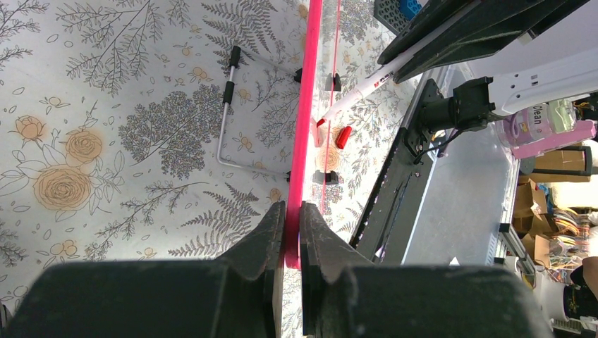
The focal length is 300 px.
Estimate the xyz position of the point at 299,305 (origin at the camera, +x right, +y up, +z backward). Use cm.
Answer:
(-0.1, -17.8, -40.4)

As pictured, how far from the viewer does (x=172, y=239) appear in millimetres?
313

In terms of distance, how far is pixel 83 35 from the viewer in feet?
0.920

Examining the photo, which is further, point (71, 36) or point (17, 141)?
point (71, 36)

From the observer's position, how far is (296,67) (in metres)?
0.440

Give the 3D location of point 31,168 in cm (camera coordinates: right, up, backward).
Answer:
(-22.4, 0.3, -24.9)

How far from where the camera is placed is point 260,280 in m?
0.041

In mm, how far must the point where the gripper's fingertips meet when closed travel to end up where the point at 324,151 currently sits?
315

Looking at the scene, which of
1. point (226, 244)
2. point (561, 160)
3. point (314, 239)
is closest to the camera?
point (314, 239)

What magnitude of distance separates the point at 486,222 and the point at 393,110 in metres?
0.473

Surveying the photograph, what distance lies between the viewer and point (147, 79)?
12.26 inches

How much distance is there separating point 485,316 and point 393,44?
18.5 centimetres

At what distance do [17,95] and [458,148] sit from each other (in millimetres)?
801

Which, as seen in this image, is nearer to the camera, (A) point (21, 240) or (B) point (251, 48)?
(A) point (21, 240)

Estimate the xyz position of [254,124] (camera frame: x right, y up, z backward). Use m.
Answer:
(-0.059, 0.060, -0.386)

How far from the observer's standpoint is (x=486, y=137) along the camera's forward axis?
86.6cm

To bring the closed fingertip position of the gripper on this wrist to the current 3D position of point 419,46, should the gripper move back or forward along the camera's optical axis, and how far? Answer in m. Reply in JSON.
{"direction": "forward", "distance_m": 0.038}

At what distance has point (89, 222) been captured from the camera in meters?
0.270

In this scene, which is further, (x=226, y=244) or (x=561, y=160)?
(x=561, y=160)

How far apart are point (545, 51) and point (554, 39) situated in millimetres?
30

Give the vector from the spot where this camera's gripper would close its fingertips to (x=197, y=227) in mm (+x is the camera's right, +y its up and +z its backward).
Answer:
(-110, -41, -180)

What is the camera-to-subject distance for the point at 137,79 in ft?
1.001

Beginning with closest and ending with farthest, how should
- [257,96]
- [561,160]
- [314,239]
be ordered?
[314,239]
[257,96]
[561,160]

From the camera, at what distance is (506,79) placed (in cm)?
49.8

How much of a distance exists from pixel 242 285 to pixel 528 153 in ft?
3.878

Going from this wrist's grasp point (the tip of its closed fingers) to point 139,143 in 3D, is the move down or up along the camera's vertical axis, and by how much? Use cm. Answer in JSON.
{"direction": "up", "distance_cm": 4.8}

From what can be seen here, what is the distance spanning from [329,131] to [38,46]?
34.2 centimetres
